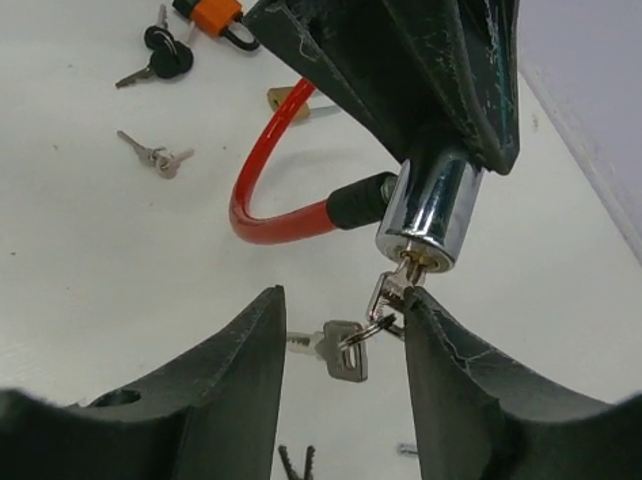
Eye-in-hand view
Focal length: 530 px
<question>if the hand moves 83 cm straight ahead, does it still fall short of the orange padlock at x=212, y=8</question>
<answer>No.</answer>
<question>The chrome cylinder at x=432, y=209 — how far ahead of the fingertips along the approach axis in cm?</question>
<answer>About 1.9 cm, forward only.</answer>
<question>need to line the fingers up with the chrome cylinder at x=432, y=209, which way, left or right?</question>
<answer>Right, that's it.</answer>
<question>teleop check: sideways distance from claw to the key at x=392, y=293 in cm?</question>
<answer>Something like 1.3 cm right.</answer>
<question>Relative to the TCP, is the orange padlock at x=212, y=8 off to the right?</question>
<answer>No.</answer>
